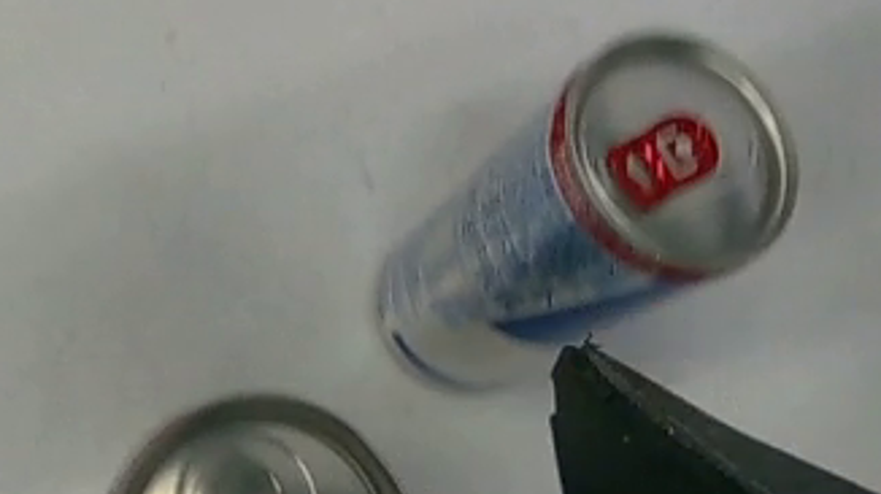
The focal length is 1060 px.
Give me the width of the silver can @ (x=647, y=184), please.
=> 0.046 meters.
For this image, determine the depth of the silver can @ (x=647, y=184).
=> 0.210 meters.
